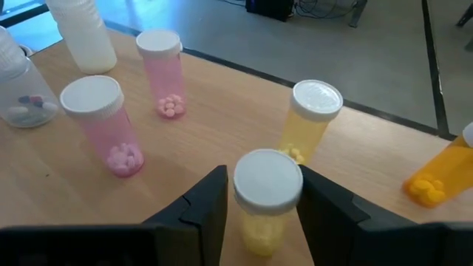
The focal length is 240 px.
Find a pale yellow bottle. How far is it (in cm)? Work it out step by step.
Location: (315, 98)
Edges: (290, 109), (324, 130)
Apparent size = sqrt((324 - 290)^2 + (130 - 109)^2) = 40 px
Real size: about 2.2 cm
Distance = focal length * real size / apparent size = 240 * 2.2 / 40 = 13.2 cm
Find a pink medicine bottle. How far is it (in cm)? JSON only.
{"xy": [91, 98], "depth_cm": 11.0}
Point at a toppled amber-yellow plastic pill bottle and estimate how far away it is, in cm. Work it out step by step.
Location: (268, 174)
Edges: (235, 192), (290, 210)
Apparent size = sqrt((290 - 235)^2 + (210 - 192)^2) = 58 px
Real size: about 2.0 cm
Distance = focal length * real size / apparent size = 240 * 2.0 / 58 = 8.3 cm
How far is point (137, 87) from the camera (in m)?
0.209
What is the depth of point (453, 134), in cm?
165.6
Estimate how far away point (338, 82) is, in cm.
192.7
